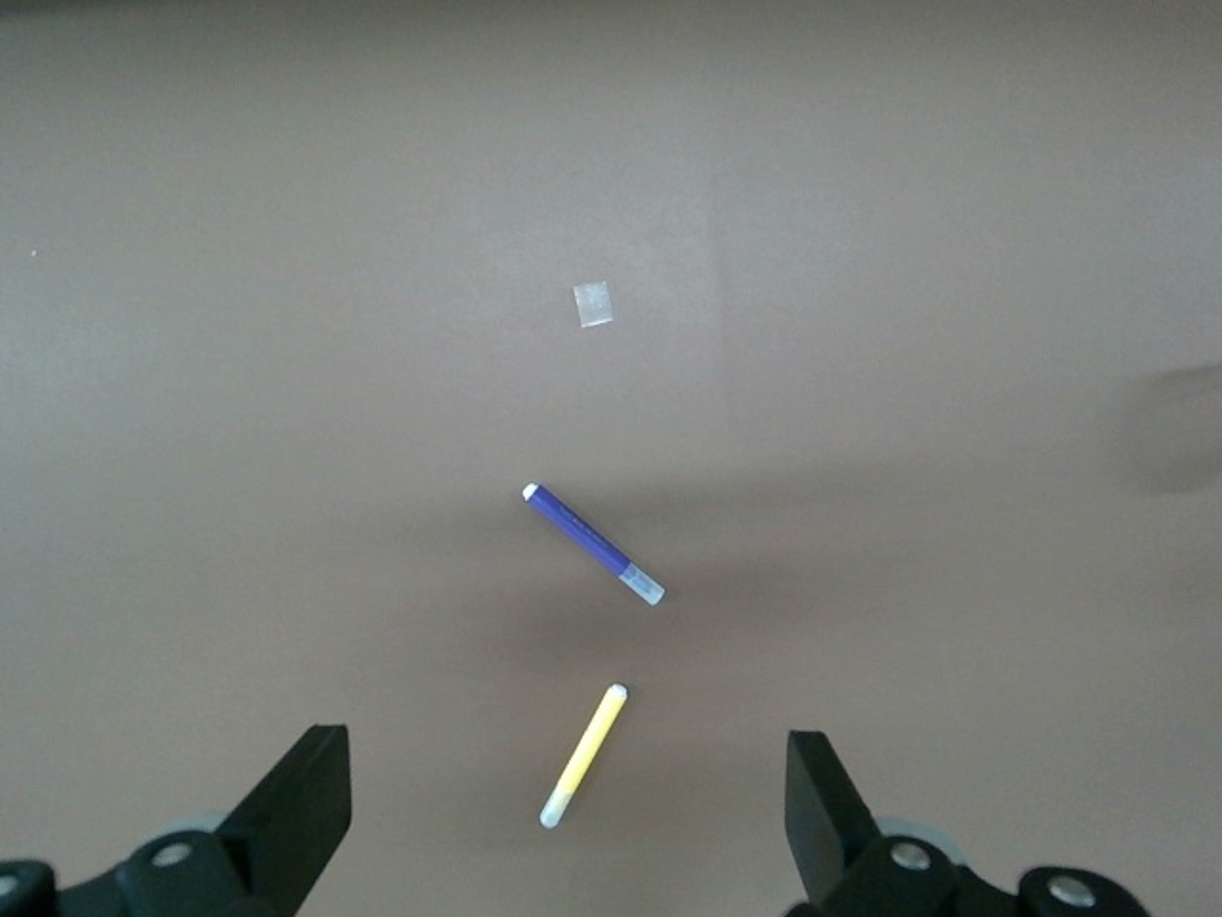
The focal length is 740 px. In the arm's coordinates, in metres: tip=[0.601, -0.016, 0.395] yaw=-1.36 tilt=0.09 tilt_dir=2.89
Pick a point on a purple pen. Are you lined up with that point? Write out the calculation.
Purple pen: at (537, 495)
Where the gripper would land: (624, 460)
Gap right in the picture: about -0.066 m
Gap up in the picture: about -0.025 m
Picture right, in the arm's axes = (cos(yaw), sin(yaw)) = (cos(-1.36), sin(-1.36)) = (0.209, -0.978)
Picture up, in the arm's axes = (-sin(yaw), cos(yaw)) = (0.978, 0.209)
Move = gap right * picture right + gap up * picture up = -0.066 * (0.209, -0.978) + (-0.025) * (0.978, 0.209) = (-0.038, 0.059) m
New position = tip + move = (0.601, -0.016) + (-0.038, 0.059) = (0.563, 0.043) m
Length of the move = sqrt((-0.038)^2 + 0.059^2) = 0.070 m
Lined up (within 0.02 m)? 0.070 >= 0.02, so no
